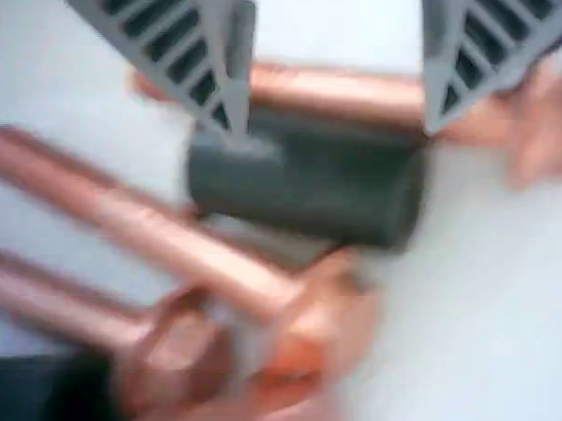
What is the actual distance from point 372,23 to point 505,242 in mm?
94

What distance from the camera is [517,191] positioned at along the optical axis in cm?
15.4

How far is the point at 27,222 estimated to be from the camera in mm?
142

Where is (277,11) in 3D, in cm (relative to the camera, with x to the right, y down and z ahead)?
(-0.1, -6.2, 13.0)

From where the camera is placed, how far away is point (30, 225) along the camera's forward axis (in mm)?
143

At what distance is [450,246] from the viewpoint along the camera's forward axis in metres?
0.16

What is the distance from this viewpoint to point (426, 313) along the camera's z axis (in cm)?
16.6

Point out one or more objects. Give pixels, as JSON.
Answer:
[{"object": "black sleeve", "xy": [307, 184]}]

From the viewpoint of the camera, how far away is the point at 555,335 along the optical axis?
17.5 centimetres

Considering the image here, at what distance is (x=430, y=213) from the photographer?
0.15m

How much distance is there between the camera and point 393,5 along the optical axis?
0.13 metres

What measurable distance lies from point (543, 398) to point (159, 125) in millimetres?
196

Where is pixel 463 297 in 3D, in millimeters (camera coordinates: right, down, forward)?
(71, 34, 166)
